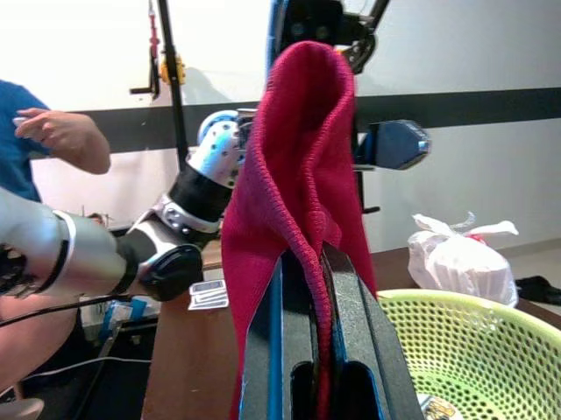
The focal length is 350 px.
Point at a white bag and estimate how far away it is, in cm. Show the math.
Position in the image: (460, 263)
Edges: (409, 255), (509, 263)
Span in the image = √((509 − 409)² + (263 − 255)²) = 100 px
True span ≈ 18.9 cm
Distance = focal length × true span ÷ span in the image = 350 × 18.9 ÷ 100 = 66.1 cm
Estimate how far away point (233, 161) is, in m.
0.340
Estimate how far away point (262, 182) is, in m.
0.086
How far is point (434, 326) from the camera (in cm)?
51.6
